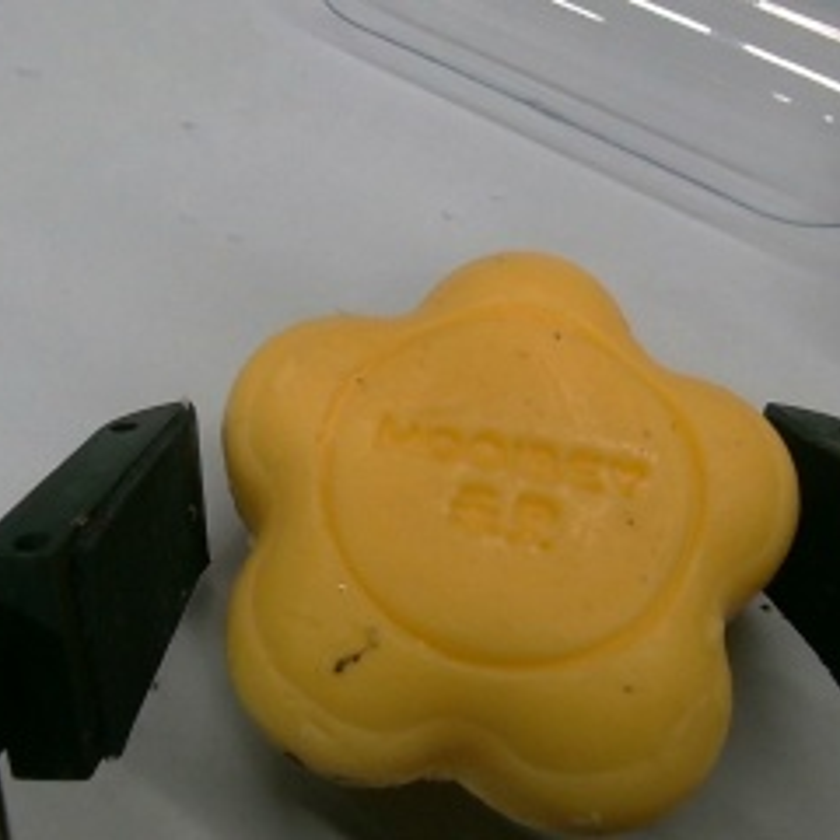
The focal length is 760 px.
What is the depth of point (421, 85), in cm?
15.0
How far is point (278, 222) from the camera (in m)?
0.134
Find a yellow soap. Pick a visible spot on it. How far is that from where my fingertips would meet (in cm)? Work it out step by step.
Where the fingertips would meet: pixel (468, 463), depth ≈ 11.2 cm
Yellow soap: pixel (516, 498), depth ≈ 7.4 cm
Ahead = object depth - fingertip depth = 7.4 - 11.2 = -3.8 cm
Right of the fingertips ≈ 0.2 cm
Down from the fingertips ≈ 0.1 cm
Distance = √(ahead² + right² + down²) = √((-3.8)² + 0.2² + 0.1²) = 3.8 cm
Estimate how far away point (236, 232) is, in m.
0.133
